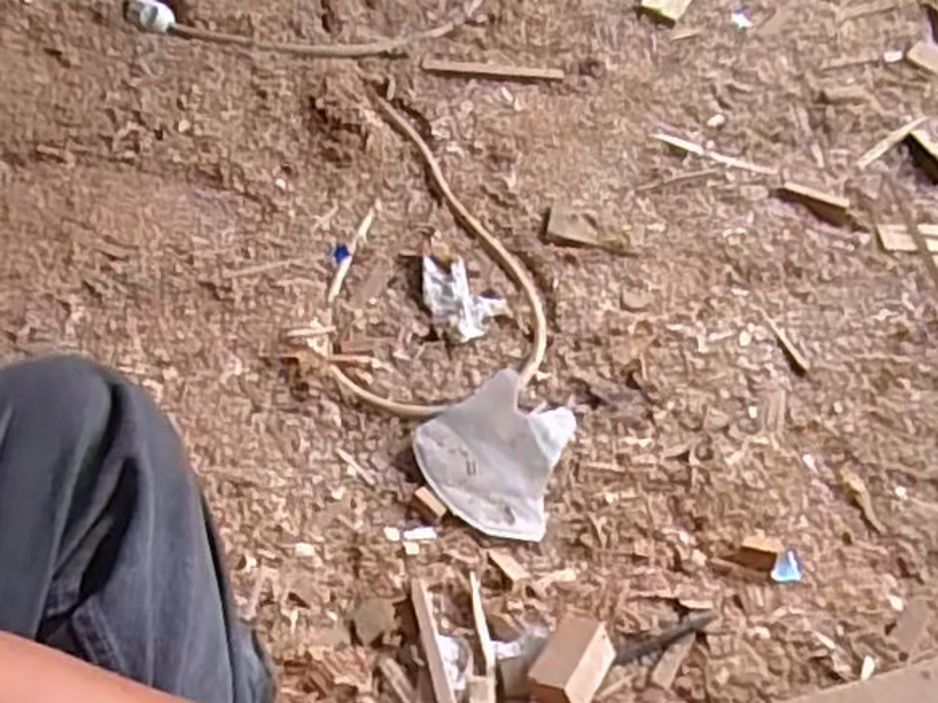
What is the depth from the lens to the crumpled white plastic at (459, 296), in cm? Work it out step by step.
Edge pixels: (420, 261), (489, 328)
True span parallel to the image plane ~ 8.3 cm
Span in the image = sqrt((489 - 420)**2 + (328 - 261)**2) = 96 px
Focal length ~ 980 px
Distance from the camera = focal length * true span / span in the image = 980 * 8.3 / 96 = 84.7 cm
